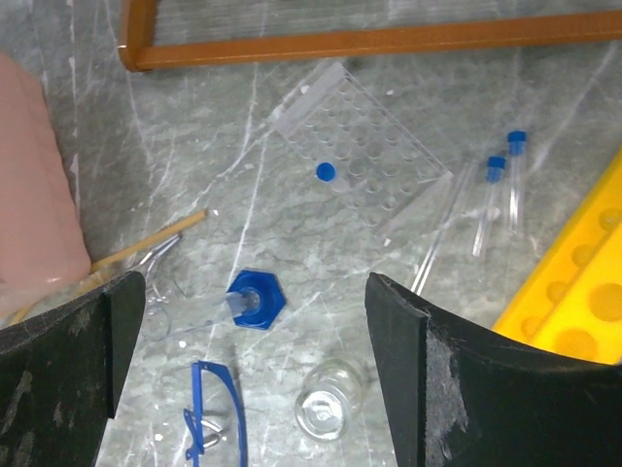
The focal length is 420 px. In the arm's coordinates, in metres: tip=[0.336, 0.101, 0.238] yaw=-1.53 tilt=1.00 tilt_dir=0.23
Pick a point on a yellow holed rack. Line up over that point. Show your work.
Yellow holed rack: at (604, 272)
Spot straight below the gripper: (341, 278)
Error right in the picture ≈ 0.160 m
Error up in the picture ≈ 0.003 m
Picture right, in the arm's axes = (cos(yaw), sin(yaw)) = (cos(-1.53), sin(-1.53)) = (0.041, -0.999)
Picture up, in the arm's axes = (-sin(yaw), cos(yaw)) = (0.999, 0.041)
Move = error right × picture right + error up × picture up = 0.160 × (0.041, -0.999) + 0.003 × (0.999, 0.041) = (0.010, -0.160) m
Target = tip + move = (0.336, 0.101) + (0.010, -0.160) = (0.346, -0.059) m
Distance to move = √(0.010² + (-0.160)²) = 0.160 m
Lined up before the move (within 0.02 m)? 0.160 ≥ 0.02, so no
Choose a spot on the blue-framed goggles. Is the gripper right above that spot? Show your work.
Blue-framed goggles: at (218, 413)
Spot straight below the gripper: (341, 278)
Error right in the picture ≈ -0.117 m
Error up in the picture ≈ -0.126 m
Picture right, in the arm's axes = (cos(yaw), sin(yaw)) = (cos(-1.53), sin(-1.53)) = (0.041, -0.999)
Picture up, in the arm's axes = (-sin(yaw), cos(yaw)) = (0.999, 0.041)
Move = error right × picture right + error up × picture up = -0.117 × (0.041, -0.999) + (-0.126) × (0.999, 0.041) = (-0.131, 0.112) m
Target = tip + move = (0.336, 0.101) + (-0.131, 0.112) = (0.205, 0.213) m
Distance to move = √((-0.131)² + 0.112²) = 0.172 m
Lined up (within 0.02 m)? 0.172 ≥ 0.02, so no
